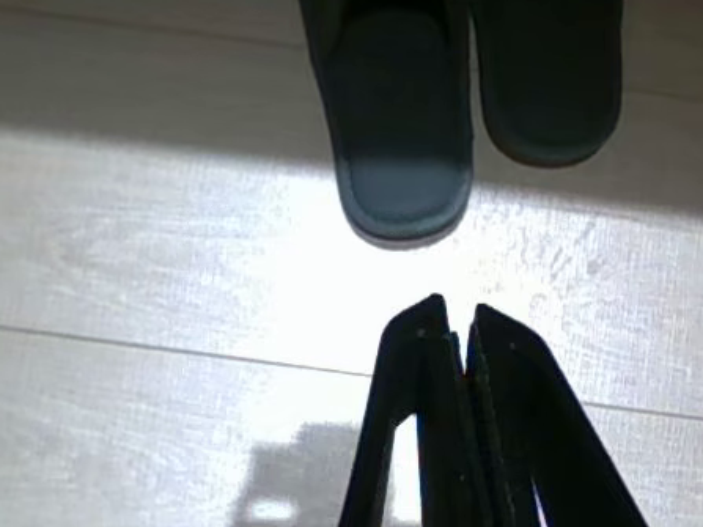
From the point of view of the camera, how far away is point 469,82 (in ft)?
2.05

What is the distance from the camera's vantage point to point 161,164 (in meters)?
0.63

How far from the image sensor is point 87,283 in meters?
0.61

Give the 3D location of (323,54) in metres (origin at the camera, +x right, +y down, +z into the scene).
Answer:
(-0.017, -0.124, 0.627)

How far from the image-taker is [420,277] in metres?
0.60

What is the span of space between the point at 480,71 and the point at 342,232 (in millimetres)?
127

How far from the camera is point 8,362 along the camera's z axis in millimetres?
602

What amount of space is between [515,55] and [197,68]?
0.19 metres

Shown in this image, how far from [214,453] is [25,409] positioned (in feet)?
0.38

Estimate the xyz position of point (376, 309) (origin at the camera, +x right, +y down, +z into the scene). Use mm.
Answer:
(14, 27, 596)

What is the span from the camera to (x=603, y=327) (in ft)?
1.97

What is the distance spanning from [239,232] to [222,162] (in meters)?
0.04

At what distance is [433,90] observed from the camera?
2.001 ft

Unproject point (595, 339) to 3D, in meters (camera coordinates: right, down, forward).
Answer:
(0.145, 0.045, 0.598)

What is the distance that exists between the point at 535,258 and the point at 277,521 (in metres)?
0.22

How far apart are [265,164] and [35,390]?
19.2cm

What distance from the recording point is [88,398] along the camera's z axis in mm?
596

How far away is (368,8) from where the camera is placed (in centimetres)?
62.1
